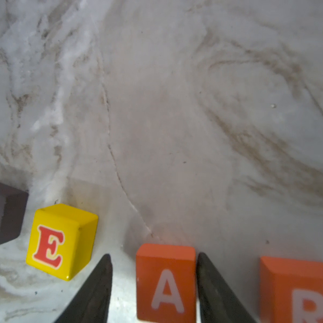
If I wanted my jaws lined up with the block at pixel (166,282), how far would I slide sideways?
Right 0.2 in
